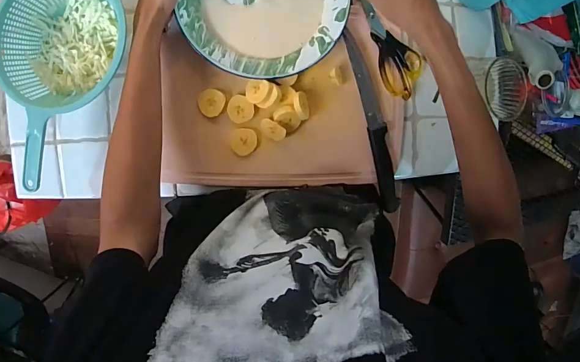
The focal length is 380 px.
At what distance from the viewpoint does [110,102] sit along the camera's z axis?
0.437 metres

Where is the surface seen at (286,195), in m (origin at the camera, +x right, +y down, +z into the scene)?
(-0.004, 0.016, 0.421)

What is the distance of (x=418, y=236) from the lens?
3.748 feet

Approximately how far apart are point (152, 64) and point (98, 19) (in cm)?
10.9

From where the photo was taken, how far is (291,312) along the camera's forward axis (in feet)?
0.927

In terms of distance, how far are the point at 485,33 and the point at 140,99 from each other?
50.4cm

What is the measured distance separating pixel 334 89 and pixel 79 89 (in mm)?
324

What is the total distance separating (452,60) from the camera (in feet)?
1.114

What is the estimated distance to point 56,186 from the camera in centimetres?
44.9

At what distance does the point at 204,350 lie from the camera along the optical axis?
0.242m

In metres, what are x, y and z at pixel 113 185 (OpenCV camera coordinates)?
(-0.180, 0.007, 0.357)

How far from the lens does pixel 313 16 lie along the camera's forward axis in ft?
1.416

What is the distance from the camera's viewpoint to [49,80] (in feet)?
1.288

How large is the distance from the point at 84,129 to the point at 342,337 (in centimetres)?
40.2

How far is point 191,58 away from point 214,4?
0.242ft

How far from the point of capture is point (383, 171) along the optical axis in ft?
1.627

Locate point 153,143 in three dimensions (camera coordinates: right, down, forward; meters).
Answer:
(-0.147, -0.040, 0.386)
